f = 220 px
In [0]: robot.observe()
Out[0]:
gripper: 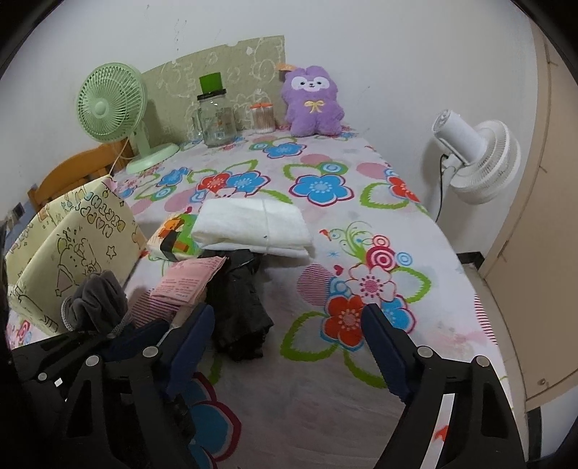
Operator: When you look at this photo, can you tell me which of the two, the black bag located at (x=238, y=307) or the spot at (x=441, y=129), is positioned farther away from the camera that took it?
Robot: spot at (x=441, y=129)
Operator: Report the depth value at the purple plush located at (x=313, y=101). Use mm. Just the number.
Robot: 418
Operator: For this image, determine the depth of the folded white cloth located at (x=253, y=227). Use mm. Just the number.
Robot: 156
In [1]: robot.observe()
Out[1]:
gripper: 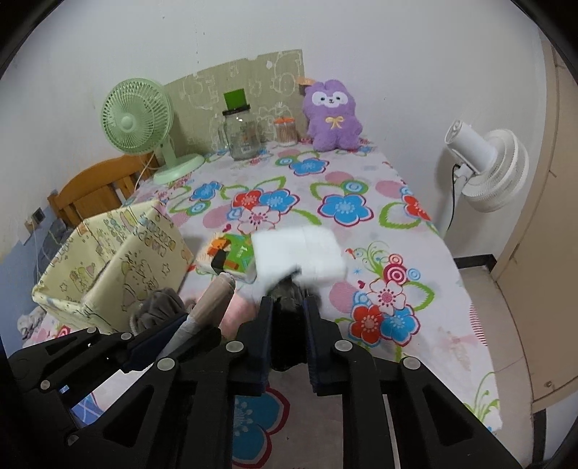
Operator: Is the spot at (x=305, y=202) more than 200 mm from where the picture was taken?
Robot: yes
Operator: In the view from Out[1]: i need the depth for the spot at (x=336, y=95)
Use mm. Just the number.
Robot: 454
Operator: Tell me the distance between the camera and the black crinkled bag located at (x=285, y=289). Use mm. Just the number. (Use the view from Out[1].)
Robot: 143
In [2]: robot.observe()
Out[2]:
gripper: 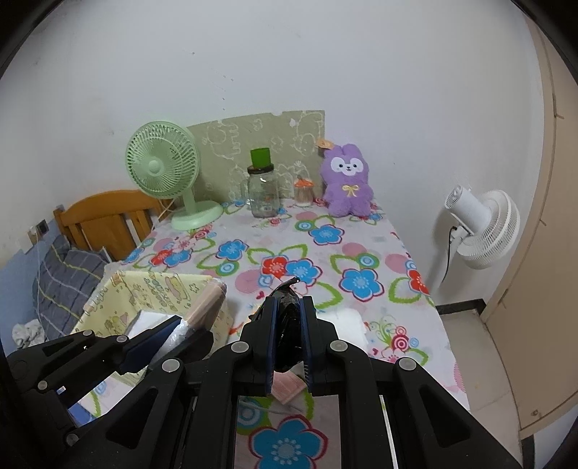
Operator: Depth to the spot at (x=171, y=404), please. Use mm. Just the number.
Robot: 49
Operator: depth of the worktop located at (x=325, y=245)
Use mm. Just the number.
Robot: 475
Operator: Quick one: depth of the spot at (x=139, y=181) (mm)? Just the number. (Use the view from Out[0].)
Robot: 404
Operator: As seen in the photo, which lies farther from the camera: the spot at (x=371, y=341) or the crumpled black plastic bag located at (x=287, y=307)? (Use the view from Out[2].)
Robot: spot at (x=371, y=341)
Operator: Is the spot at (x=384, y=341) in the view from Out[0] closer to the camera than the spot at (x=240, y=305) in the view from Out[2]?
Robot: yes
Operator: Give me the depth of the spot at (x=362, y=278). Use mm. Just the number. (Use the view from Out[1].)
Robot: 220
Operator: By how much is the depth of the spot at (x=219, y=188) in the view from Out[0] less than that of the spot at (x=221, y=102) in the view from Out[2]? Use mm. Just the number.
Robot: 248
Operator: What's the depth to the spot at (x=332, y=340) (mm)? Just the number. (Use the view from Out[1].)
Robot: 85
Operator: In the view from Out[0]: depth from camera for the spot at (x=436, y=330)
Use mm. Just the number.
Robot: 124
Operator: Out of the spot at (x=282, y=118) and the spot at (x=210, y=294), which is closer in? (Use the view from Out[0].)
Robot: spot at (x=210, y=294)
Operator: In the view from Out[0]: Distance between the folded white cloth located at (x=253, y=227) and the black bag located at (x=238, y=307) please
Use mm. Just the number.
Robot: 57
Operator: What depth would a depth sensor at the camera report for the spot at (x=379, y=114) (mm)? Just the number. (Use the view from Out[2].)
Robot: 539
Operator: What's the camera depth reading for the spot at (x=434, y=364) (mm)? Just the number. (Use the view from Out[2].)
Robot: 222
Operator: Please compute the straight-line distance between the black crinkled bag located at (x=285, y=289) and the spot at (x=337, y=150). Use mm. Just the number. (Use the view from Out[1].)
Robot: 455
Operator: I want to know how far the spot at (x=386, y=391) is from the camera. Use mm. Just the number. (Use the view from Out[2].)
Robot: 63
